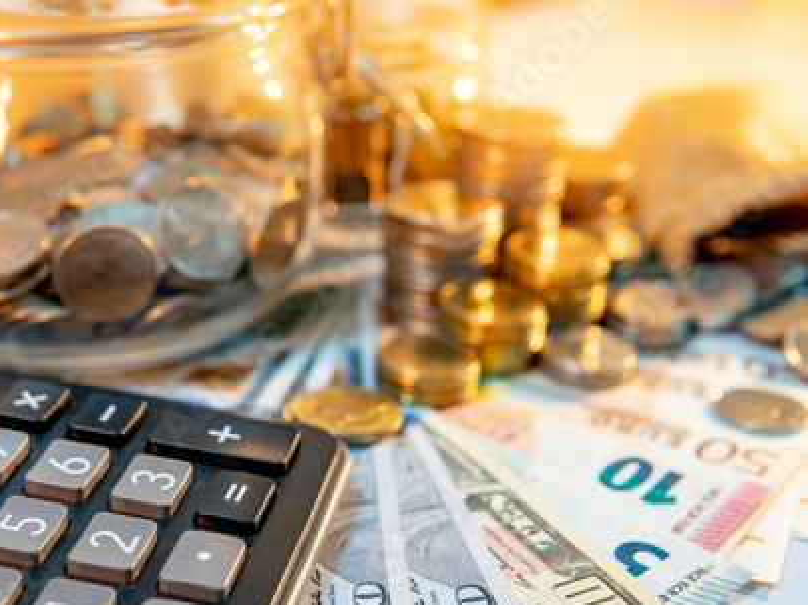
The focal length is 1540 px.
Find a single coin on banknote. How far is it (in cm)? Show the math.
Position in the image: (348, 413)
Endpoints: (286, 407), (402, 421)
Size in the image = sqrt((402 - 286)**2 + (421 - 407)**2) = 117 px
Real size ~ 2.3 cm
Depth = focal length * real size / size in the image = 1540 * 2.3 / 117 = 30.3 cm
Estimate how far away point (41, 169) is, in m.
0.318
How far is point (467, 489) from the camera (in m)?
0.285
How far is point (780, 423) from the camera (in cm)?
30.4
